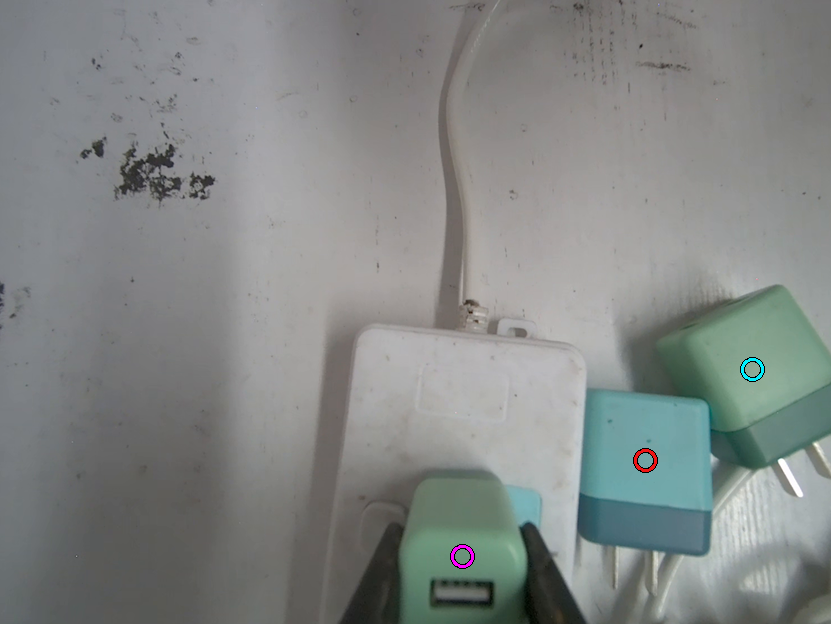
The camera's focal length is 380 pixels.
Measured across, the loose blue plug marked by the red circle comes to 4.1 cm.
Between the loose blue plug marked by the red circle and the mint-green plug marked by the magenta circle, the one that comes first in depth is the mint-green plug.
